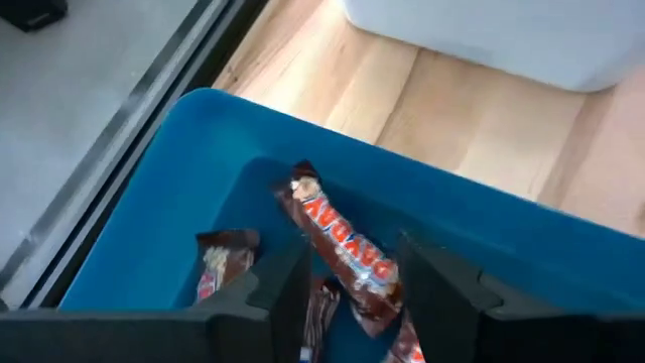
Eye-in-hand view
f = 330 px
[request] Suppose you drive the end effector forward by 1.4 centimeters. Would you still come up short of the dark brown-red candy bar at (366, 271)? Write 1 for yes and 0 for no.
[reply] 1
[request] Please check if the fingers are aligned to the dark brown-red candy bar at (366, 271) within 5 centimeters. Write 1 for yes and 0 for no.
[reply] 1
